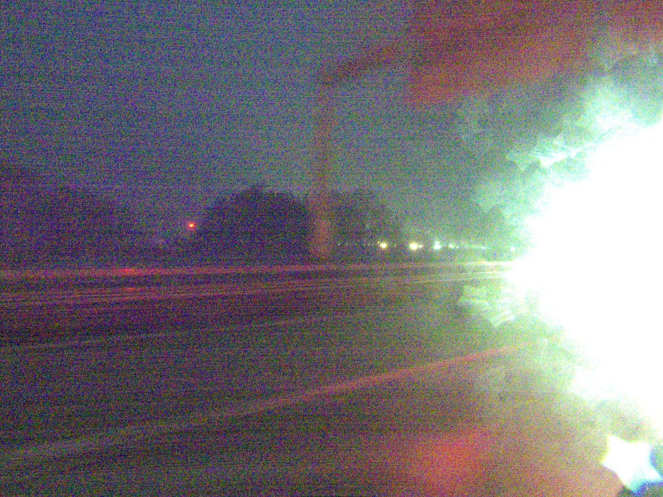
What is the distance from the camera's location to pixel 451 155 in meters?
2.25

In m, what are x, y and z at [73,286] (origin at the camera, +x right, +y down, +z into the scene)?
(-5.75, 0.82, 9.26)

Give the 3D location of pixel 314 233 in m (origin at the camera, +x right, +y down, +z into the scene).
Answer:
(-0.55, -0.47, 13.36)

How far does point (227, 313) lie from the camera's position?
10.1 metres

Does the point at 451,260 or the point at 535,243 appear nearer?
the point at 451,260

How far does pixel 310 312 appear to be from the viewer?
11.5 metres

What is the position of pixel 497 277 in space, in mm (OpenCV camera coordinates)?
(7458, 1241, 18355)

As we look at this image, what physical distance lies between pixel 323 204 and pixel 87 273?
22.9ft

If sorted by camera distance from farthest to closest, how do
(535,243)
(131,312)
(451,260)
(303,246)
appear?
(535,243)
(451,260)
(303,246)
(131,312)

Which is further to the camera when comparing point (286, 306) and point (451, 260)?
point (451, 260)

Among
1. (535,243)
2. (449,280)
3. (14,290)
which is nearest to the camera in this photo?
(14,290)

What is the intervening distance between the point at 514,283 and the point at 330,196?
9764 millimetres

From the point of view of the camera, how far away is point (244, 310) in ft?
34.0

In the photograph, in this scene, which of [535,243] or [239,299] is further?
[535,243]

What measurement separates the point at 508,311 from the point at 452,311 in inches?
55.4

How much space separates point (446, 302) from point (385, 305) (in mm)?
1945

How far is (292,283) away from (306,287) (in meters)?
0.43

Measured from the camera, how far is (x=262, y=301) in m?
11.4

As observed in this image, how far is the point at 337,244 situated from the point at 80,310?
745cm

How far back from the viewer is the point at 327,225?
13577mm

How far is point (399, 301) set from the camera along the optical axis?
44.0ft

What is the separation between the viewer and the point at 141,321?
903 cm

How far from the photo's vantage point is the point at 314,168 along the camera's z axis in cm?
1337
